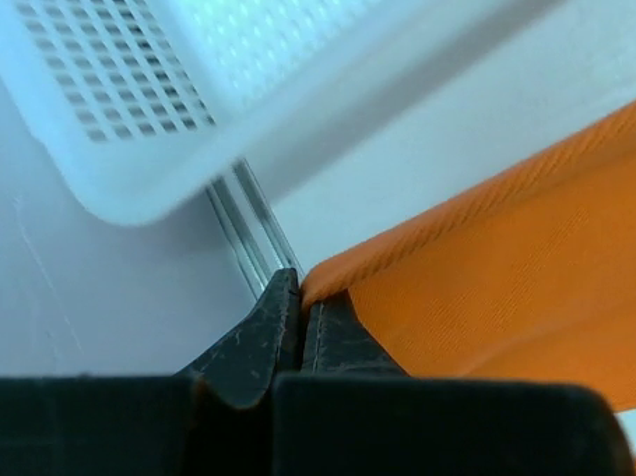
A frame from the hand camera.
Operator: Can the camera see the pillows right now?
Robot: no
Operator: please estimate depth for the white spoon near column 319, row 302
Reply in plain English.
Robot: I can't answer that: there isn't a white spoon in the photo.
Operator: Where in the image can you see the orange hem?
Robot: column 568, row 249
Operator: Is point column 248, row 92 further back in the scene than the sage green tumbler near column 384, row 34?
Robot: The camera can't see the sage green tumbler from here.
